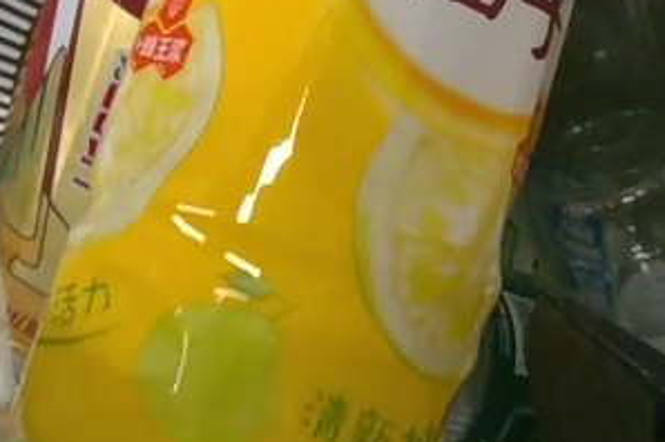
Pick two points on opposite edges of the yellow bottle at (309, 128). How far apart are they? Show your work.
True span ≈ 5.8 cm
Opposite edges: (130, 72), (513, 192)
Apparent span = √((513 − 130)² + (192 − 72)²) = 401 px
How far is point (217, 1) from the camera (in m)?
0.135
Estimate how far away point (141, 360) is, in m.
0.128
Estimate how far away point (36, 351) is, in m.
0.143
